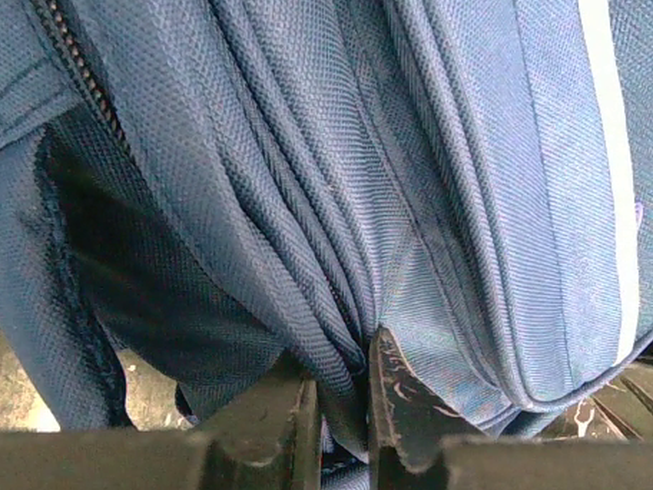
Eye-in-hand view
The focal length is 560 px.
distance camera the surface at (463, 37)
11.8 centimeters
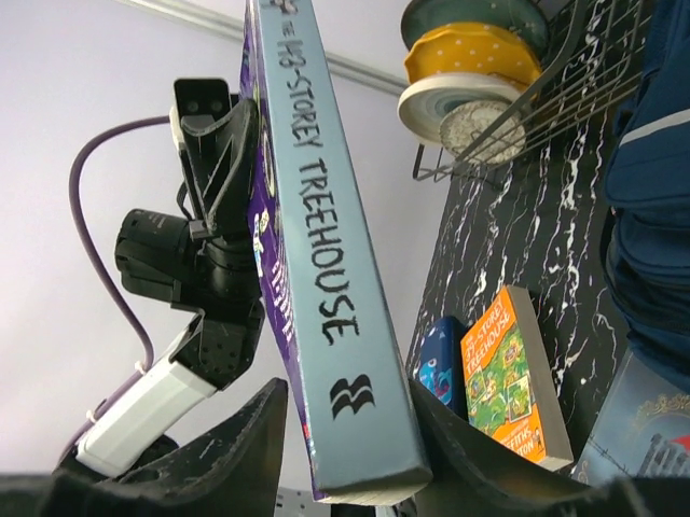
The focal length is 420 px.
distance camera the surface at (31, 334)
78.1 centimeters
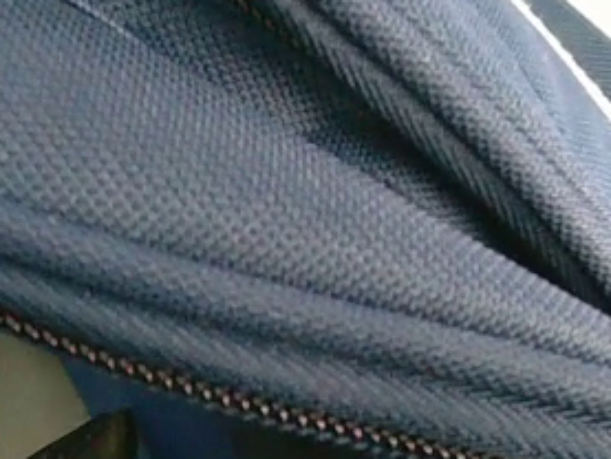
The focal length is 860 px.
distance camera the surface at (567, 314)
8.2 centimeters
